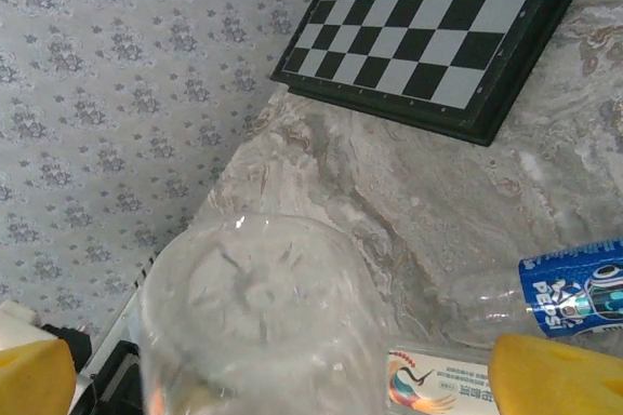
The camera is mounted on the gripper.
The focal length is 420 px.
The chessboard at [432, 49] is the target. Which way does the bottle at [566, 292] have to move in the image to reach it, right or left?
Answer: left
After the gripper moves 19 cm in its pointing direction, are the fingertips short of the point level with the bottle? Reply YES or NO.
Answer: NO
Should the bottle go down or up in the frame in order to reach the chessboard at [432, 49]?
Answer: up
